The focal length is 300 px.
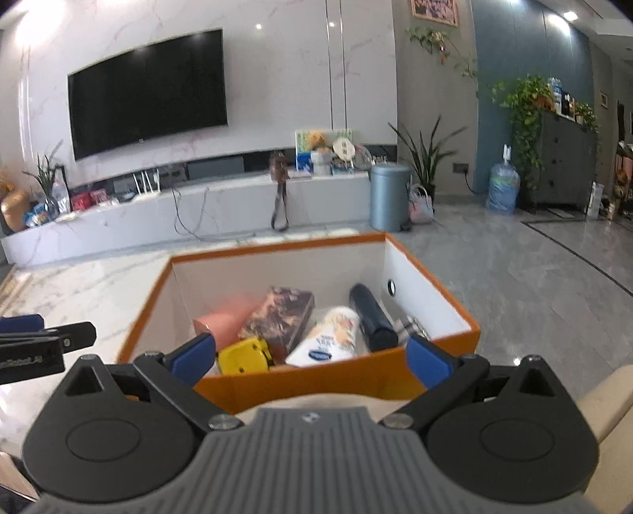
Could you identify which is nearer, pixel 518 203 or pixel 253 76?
pixel 253 76

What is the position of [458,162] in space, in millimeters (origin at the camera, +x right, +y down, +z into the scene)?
(1173, -837, 2081)

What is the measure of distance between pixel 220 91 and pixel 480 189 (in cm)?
214.7

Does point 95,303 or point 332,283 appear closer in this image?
point 332,283

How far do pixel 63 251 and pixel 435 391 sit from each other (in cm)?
244.0

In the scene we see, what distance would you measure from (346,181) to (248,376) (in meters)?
1.721

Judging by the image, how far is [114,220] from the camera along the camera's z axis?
63.72 inches

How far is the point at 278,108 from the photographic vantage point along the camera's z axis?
1.722 metres

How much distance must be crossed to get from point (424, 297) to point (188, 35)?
1.996 metres

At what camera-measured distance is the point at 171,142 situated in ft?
5.561

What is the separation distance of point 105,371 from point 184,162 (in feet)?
6.689

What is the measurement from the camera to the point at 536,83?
5.162 feet

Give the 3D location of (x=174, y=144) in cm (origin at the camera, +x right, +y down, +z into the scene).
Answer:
(-92.0, -81.4, 170.5)

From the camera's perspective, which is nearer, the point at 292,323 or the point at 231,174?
the point at 292,323

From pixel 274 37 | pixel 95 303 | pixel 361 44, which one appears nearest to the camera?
pixel 95 303

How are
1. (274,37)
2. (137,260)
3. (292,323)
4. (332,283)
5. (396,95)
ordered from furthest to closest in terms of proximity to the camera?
1. (396,95)
2. (274,37)
3. (137,260)
4. (332,283)
5. (292,323)

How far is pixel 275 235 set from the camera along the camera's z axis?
1.761m

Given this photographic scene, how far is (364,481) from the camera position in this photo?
4.2 cm

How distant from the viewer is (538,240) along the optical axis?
1.572m

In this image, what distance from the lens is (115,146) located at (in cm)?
154.4

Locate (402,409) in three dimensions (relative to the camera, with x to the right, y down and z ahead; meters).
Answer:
(0.023, 0.036, 0.067)

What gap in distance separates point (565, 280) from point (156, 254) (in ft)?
5.777

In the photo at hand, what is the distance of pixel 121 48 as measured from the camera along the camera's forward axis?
1.290m
